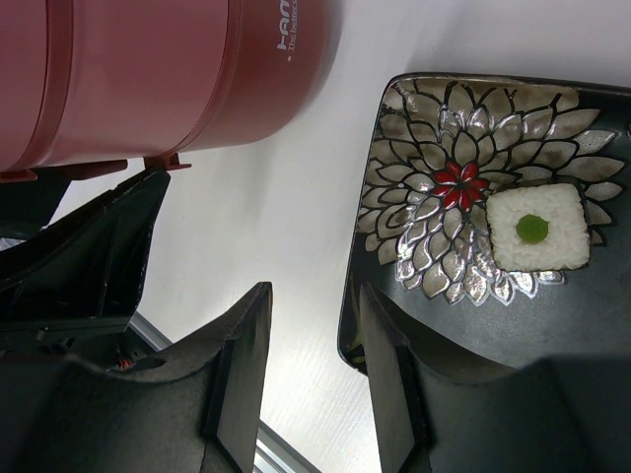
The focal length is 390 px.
Question: depth from camera for the surface at column 418, row 449
Answer: 6.7 centimeters.

Question: How far does the surface at column 132, row 403 sit from the surface at column 587, row 445?
Answer: 4.7 centimeters.

Question: Can you tell me whether the surface at column 417, row 316 or the surface at column 587, row 445 is closer to the camera?
Answer: The surface at column 587, row 445.

Question: Distance from camera to the surface at column 372, row 368: does it exceed 20 centimeters?
Answer: No.

